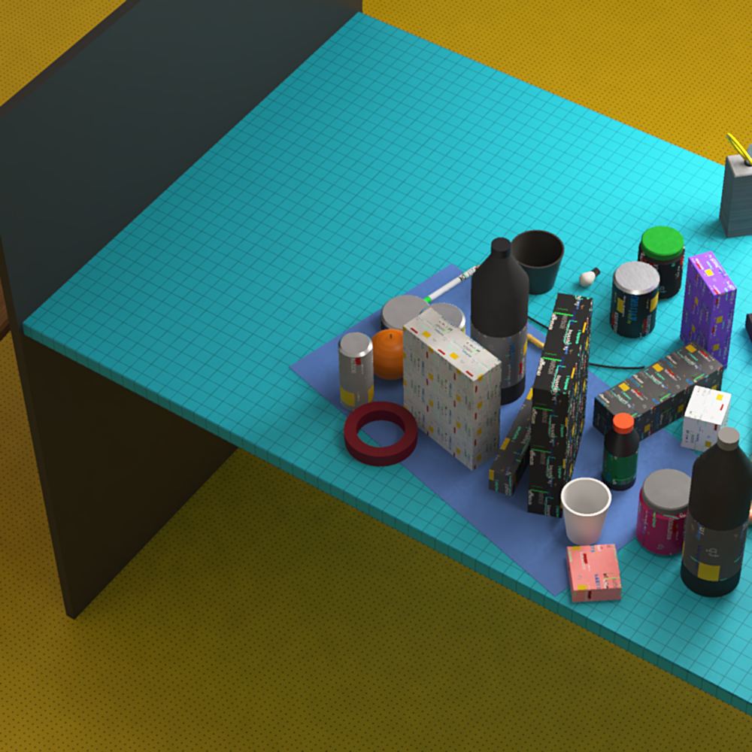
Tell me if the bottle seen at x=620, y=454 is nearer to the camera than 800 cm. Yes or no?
Yes

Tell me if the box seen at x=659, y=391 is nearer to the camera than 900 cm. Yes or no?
Yes

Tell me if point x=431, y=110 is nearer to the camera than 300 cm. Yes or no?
No

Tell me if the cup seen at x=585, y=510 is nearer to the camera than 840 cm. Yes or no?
Yes

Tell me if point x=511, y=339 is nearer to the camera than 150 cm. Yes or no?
No

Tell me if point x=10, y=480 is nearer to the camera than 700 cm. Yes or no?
Yes

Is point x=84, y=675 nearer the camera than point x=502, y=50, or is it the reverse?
Point x=84, y=675

